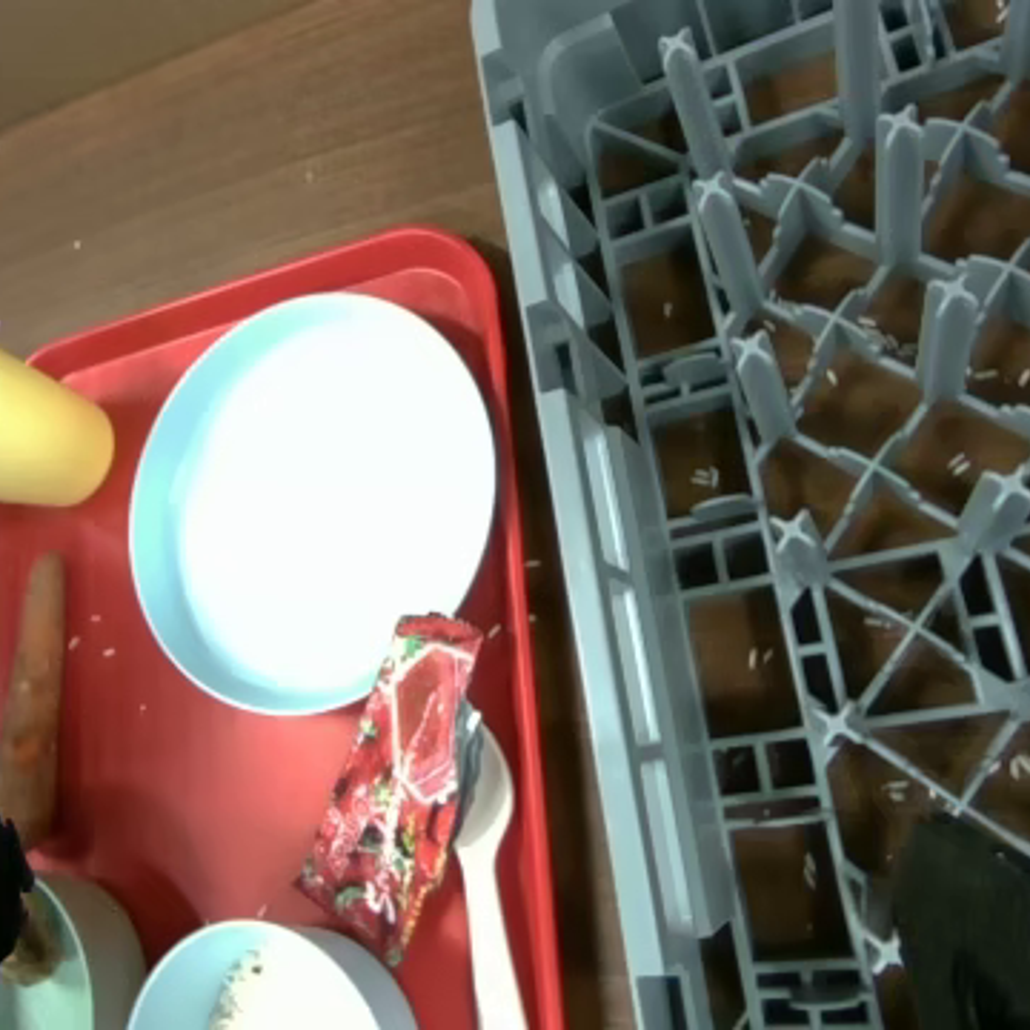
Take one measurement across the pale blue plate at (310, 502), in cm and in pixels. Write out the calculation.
Physical size ≈ 18.6 cm
Edges: (162, 648), (456, 354)
Size in pixels = √((456 - 162)² + (648 - 354)²) = 416 px
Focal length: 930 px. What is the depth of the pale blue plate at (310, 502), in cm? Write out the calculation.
Distance from the camera = focal length · physical size / size in pixels = 930 · 18.6 / 416 = 41.6 cm
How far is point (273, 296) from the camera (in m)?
0.444
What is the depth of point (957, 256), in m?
0.317
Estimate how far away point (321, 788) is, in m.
0.388
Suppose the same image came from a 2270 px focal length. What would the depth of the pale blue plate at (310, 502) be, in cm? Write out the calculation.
Distance from the camera = focal length · physical size / size in pixels = 2270 · 18.6 / 416 = 101.5 cm
